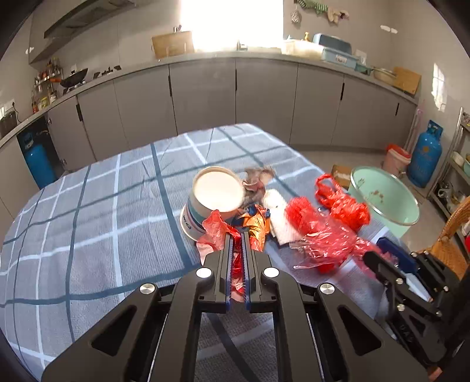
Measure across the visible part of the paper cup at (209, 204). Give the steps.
Actual size ≈ 4.7 cm
Endpoints: (188, 196), (234, 214)
Apparent size = √((234 - 188)² + (214 - 196)²) = 49 px
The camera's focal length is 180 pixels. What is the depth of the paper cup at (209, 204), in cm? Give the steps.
Depth = focal length × actual size / apparent size = 180 × 4.7 / 49 = 17.3 cm
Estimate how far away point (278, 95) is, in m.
1.089
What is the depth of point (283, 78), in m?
1.010
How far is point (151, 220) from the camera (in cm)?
26.4
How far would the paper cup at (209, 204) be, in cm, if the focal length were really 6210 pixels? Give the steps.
Depth = focal length × actual size / apparent size = 6210 × 4.7 / 49 = 595.7 cm
